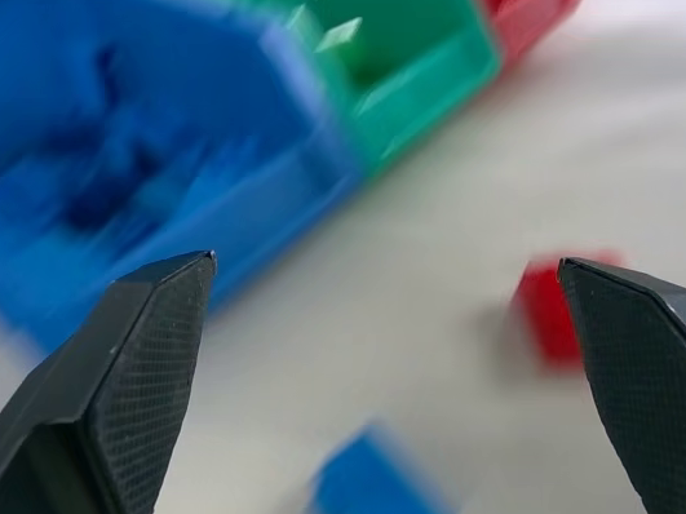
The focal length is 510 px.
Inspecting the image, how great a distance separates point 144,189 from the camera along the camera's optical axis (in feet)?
0.701

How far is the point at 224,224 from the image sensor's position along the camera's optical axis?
15.6 cm

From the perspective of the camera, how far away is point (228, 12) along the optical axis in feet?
0.613

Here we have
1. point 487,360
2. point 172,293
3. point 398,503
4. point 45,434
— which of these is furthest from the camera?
point 487,360

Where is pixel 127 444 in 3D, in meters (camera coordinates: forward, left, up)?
(0.065, 0.027, -0.024)

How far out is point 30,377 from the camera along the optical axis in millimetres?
63

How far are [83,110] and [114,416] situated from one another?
0.753 feet

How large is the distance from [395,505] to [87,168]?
186mm

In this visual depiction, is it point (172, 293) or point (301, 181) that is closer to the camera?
point (172, 293)

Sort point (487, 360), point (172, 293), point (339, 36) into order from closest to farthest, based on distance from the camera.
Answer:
point (172, 293), point (487, 360), point (339, 36)

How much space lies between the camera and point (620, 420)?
7.9 cm

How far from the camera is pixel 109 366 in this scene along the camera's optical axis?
0.062m

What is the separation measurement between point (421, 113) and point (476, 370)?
0.118 meters

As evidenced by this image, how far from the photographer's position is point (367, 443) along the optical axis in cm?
13.9

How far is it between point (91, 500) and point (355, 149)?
15.6 cm

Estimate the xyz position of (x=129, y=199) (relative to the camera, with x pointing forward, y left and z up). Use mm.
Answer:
(211, 88, 24)

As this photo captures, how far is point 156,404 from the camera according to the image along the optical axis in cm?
7.3

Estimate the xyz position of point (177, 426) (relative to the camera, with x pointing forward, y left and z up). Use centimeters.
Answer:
(8.1, 2.6, -2.7)

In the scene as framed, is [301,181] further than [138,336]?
Yes

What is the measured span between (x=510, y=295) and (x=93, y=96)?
0.215m

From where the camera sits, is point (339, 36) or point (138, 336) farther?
point (339, 36)

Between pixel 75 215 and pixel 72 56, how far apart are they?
0.298ft

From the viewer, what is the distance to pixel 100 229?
0.643ft
